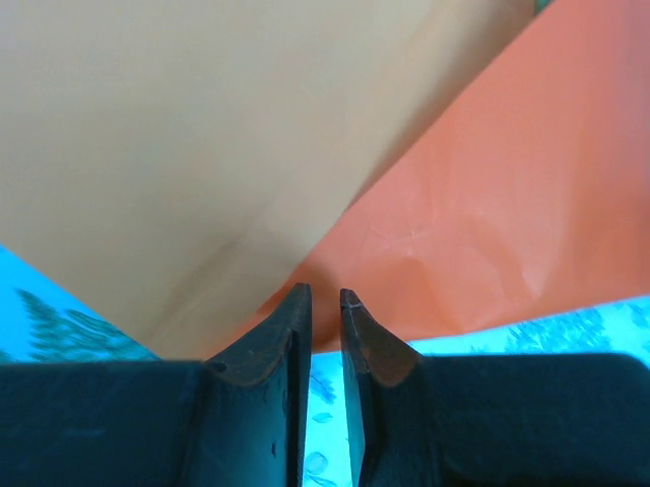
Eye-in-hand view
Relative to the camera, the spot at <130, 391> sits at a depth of 4.0 centimeters.
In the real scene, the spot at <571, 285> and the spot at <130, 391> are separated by 22.2 centimeters, point to point.
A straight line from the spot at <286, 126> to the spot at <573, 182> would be 15.1 centimeters long.
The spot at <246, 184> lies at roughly 14.1 centimeters from the camera.
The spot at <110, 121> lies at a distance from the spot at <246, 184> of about 4.7 centimeters.
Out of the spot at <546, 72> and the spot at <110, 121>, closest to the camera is the spot at <110, 121>.
